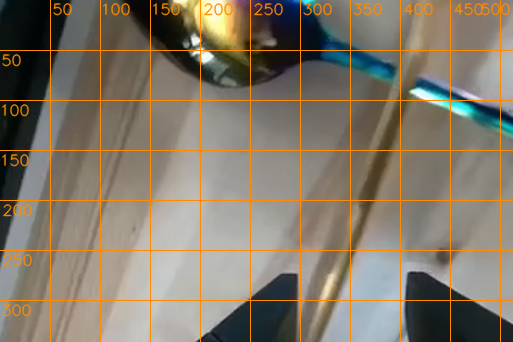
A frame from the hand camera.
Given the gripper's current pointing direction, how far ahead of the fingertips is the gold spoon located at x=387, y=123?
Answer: 1.1 centimeters
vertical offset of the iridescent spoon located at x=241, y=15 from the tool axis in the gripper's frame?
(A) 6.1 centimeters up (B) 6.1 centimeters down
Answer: (A) 6.1 centimeters up
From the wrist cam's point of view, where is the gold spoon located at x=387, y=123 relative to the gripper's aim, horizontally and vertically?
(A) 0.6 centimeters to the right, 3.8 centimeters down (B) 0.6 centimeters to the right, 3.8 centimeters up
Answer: (B) 0.6 centimeters to the right, 3.8 centimeters up
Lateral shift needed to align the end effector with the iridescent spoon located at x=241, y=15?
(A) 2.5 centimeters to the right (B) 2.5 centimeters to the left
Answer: (B) 2.5 centimeters to the left
